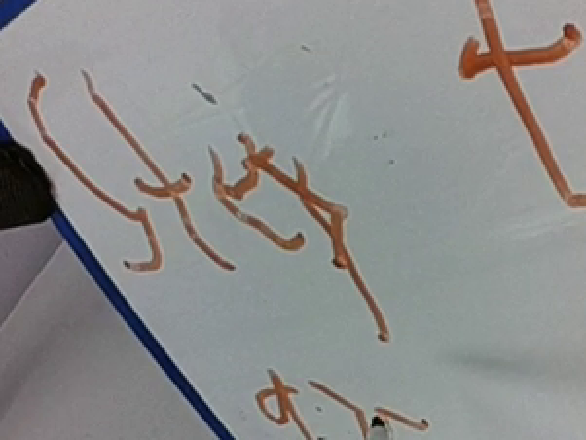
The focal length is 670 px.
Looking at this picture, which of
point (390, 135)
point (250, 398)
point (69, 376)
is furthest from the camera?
point (69, 376)

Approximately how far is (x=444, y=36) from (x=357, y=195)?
0.04m

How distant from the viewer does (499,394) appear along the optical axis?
0.15 metres

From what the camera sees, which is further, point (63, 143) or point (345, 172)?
point (63, 143)

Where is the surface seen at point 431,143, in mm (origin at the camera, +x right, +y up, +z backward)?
(26, 15, -125)

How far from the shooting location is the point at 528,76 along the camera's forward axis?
109 mm

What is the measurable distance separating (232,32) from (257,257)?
0.186 feet

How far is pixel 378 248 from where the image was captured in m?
0.14

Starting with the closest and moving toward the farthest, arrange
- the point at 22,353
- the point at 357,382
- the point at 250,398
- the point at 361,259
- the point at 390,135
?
1. the point at 390,135
2. the point at 361,259
3. the point at 357,382
4. the point at 250,398
5. the point at 22,353

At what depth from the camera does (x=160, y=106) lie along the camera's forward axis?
0.480 ft

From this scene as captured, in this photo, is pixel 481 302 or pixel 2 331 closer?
pixel 481 302

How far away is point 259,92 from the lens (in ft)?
0.44

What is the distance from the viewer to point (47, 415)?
45.7 centimetres

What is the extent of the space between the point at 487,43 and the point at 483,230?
40 millimetres

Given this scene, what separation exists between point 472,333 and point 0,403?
1.592ft

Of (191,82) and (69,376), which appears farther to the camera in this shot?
(69,376)

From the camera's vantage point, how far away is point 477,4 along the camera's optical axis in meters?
0.11

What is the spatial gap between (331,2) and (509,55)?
0.106 ft

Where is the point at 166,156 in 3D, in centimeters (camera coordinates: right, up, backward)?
(-2.9, 1.5, -15.4)

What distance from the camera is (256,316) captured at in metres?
0.17

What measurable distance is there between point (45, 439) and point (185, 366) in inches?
11.76

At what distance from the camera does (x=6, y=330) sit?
0.61 metres

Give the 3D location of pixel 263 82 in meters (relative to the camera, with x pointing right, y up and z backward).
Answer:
(-0.006, 0.027, -0.132)
